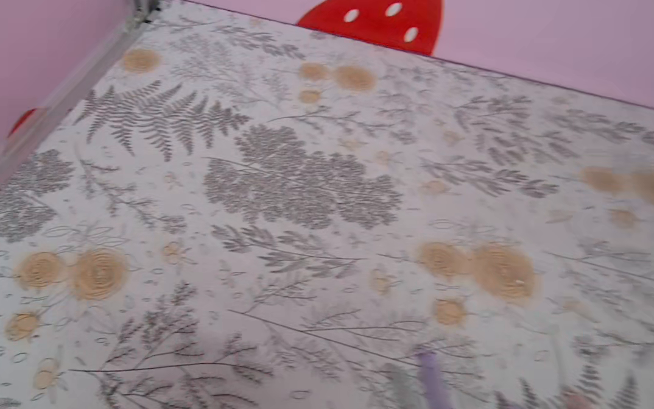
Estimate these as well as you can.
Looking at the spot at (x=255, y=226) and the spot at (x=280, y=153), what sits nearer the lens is the spot at (x=255, y=226).
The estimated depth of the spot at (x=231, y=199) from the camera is 30.4 centimeters.
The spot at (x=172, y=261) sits 26.0 centimeters from the camera.
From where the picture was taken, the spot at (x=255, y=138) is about 35.0 centimeters away.
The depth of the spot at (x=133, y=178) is 29.7 centimeters.
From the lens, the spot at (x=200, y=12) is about 46.2 centimeters away.
